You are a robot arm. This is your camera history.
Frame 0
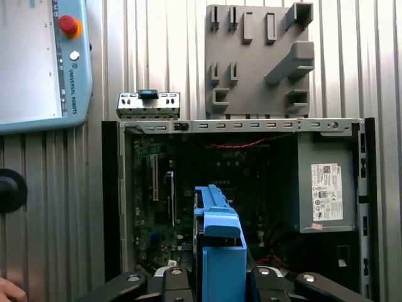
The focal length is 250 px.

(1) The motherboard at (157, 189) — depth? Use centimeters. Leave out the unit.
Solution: 45.7
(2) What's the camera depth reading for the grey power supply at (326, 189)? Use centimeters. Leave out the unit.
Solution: 33.8
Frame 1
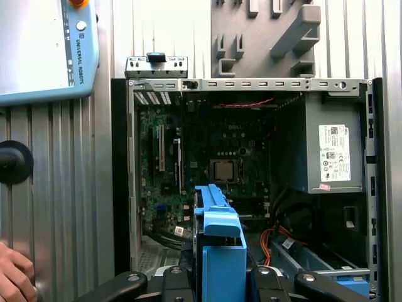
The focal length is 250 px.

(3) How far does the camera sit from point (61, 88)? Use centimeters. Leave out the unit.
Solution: 44.4
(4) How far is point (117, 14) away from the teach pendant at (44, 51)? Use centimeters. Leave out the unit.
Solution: 15.5
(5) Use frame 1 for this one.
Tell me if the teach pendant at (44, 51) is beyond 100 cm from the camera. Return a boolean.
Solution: false
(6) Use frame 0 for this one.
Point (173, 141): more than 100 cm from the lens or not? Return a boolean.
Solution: false
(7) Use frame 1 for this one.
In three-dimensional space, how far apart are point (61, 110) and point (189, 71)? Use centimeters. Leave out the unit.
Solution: 26.0
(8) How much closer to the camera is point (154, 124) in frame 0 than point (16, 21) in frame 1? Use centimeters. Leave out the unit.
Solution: 13.5
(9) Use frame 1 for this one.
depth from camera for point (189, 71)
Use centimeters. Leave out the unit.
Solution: 49.0
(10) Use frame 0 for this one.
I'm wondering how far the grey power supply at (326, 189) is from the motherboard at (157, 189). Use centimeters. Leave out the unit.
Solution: 27.9
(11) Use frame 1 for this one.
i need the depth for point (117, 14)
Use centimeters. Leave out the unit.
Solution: 48.5
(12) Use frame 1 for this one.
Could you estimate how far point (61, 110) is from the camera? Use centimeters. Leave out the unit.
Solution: 47.6
